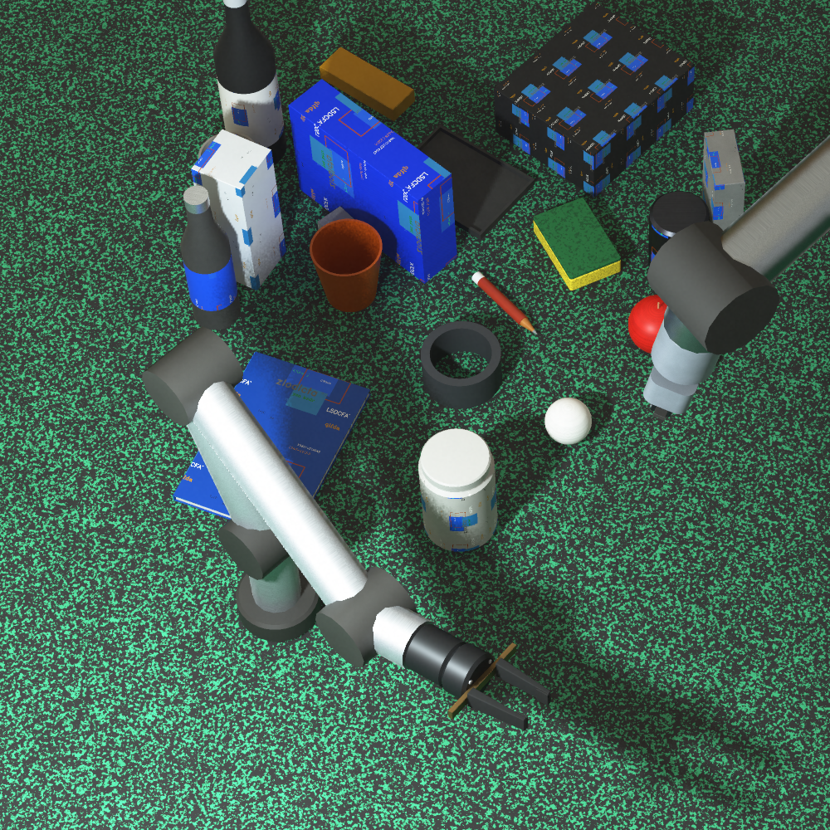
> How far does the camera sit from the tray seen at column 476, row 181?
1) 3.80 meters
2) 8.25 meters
1
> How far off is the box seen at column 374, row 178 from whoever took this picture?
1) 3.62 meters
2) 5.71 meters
1
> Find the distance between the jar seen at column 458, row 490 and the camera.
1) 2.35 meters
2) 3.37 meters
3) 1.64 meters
2
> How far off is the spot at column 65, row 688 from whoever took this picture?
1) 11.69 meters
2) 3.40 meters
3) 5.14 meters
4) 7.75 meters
2
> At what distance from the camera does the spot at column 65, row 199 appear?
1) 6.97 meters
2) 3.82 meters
2
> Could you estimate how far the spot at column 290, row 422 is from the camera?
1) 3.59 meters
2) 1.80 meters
1
